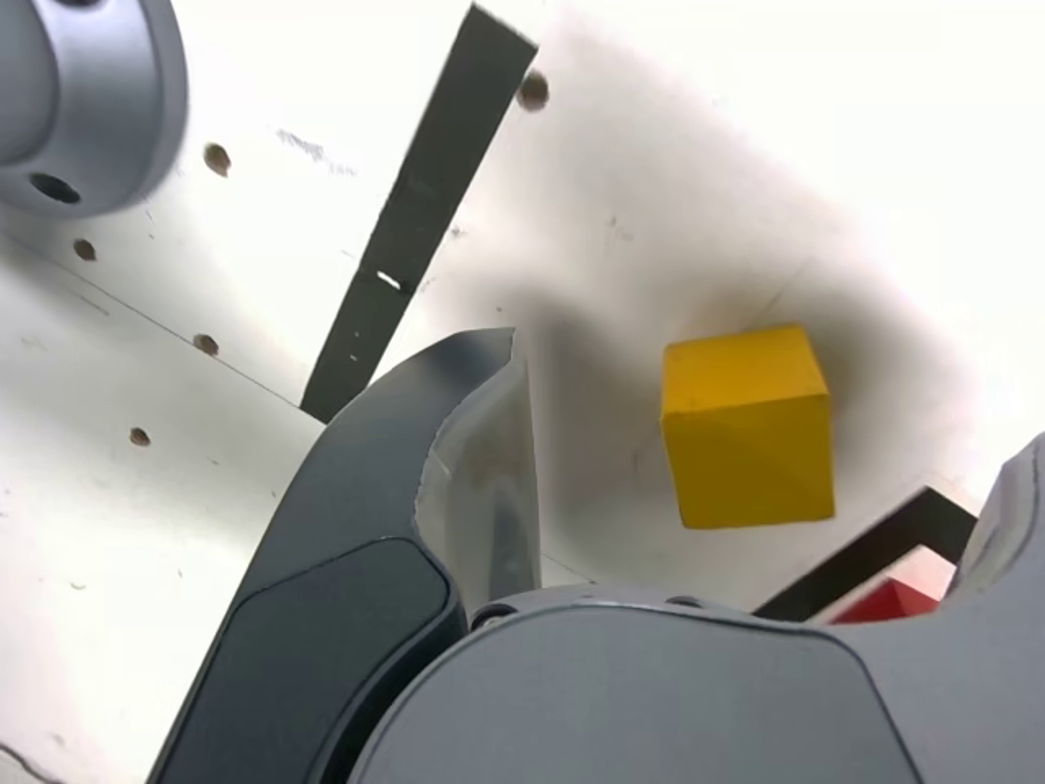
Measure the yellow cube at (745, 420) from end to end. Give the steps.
True span: about 5.4 cm
Endpoints: (738, 335), (755, 525)
Span in the image = sqrt((755 - 738)^2 + (525 - 335)^2) = 191 px
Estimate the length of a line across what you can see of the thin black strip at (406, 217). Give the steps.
True span: about 2.0 cm
Endpoints: (384, 206), (444, 236)
Span in the image = sqrt((444 - 384)^2 + (236 - 206)^2) = 67 px
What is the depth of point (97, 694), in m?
0.40
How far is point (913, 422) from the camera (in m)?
0.19
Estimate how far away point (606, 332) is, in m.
0.20
